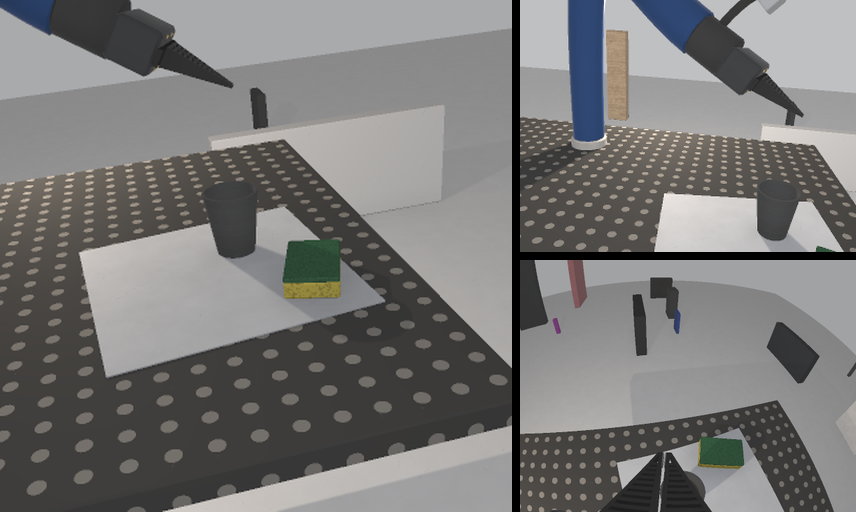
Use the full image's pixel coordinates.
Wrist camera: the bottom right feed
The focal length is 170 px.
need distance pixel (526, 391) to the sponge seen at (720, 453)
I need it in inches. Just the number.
64.6
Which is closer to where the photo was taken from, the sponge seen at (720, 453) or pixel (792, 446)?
sponge seen at (720, 453)
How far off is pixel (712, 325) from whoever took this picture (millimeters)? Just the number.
2147
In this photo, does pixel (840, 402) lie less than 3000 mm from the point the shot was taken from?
Yes
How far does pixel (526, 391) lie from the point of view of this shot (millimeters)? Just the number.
1057
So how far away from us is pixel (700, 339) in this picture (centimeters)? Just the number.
184.0
